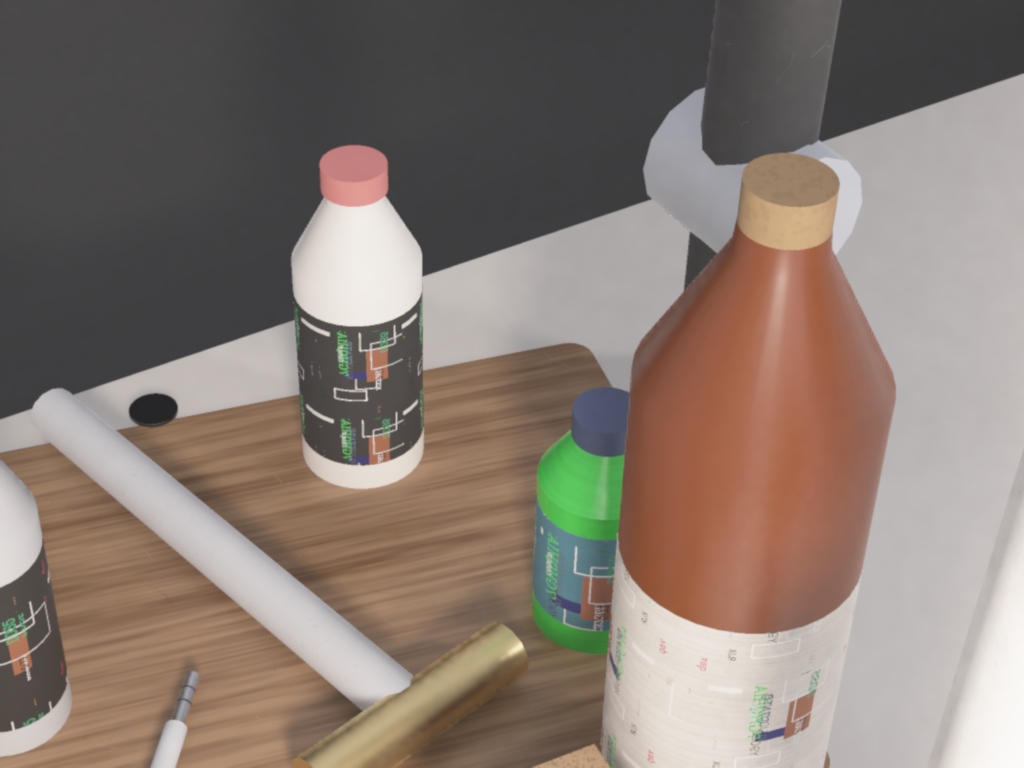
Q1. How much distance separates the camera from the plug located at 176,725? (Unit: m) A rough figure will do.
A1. 0.80m.

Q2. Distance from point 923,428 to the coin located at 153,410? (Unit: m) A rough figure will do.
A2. 0.39m.

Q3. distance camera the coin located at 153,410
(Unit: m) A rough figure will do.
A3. 0.97m.

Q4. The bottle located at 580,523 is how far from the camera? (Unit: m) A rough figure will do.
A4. 0.80m.

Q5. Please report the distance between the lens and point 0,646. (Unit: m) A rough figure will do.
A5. 0.76m.

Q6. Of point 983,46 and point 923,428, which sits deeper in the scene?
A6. Point 983,46.

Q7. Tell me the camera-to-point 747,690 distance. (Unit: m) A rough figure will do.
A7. 0.67m.

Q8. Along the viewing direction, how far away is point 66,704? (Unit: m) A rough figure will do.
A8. 0.81m.

